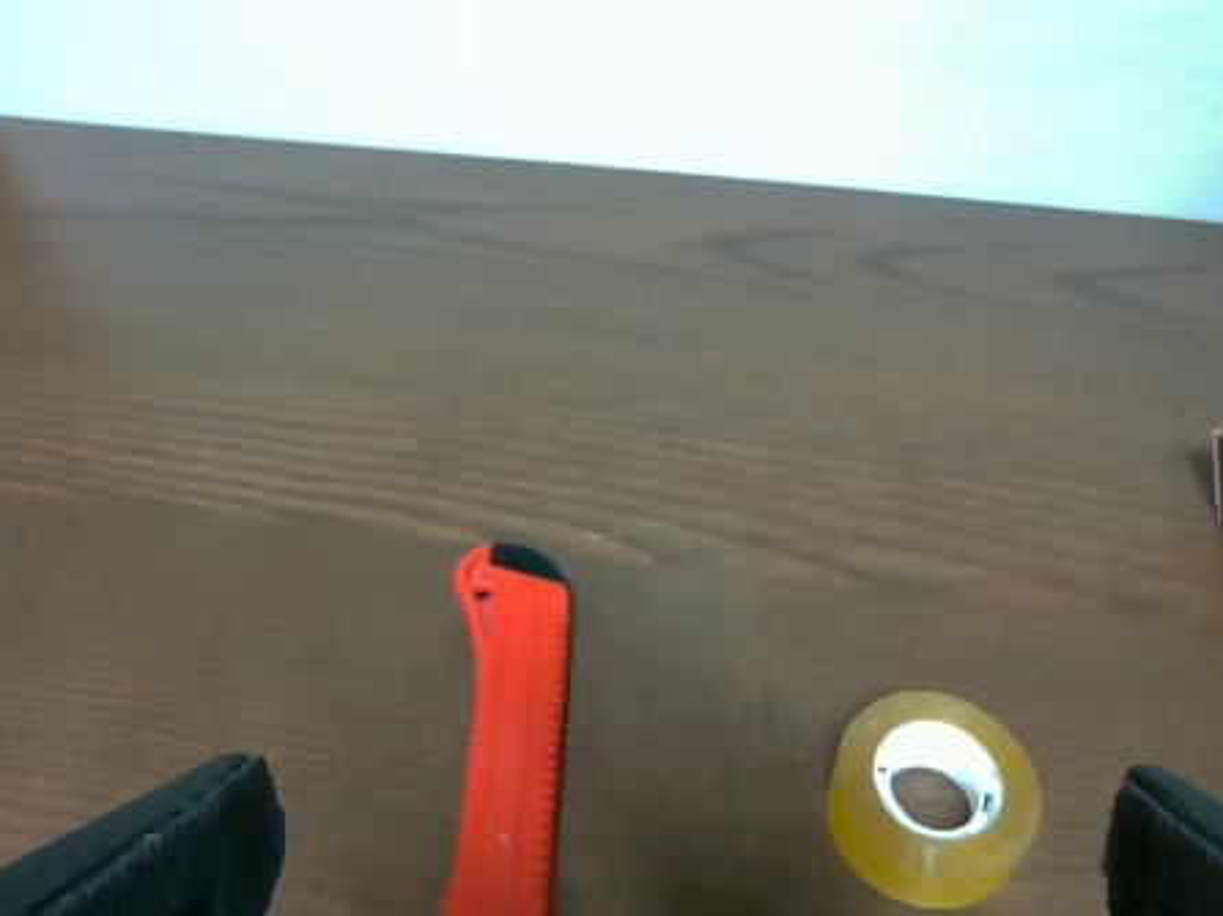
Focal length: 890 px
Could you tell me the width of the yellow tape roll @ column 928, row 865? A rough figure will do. Best guess: 5 cm.
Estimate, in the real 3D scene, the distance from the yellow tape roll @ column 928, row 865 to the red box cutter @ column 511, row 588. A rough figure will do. approx 15 cm
